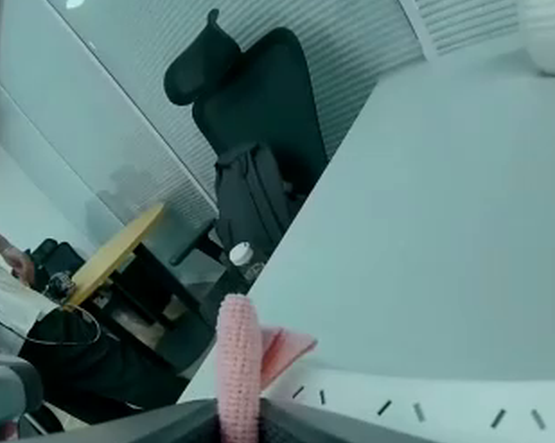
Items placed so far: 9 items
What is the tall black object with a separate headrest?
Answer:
An office chair
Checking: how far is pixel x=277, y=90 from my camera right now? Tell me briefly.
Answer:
Pixel x=277, y=90 sits about 76.1 centimeters away.
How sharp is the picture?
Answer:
The picture is rather soft and blurry, with little fine detail.
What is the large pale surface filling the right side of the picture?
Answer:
A white tabletop
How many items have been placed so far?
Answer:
So far, 9 items have been placed.
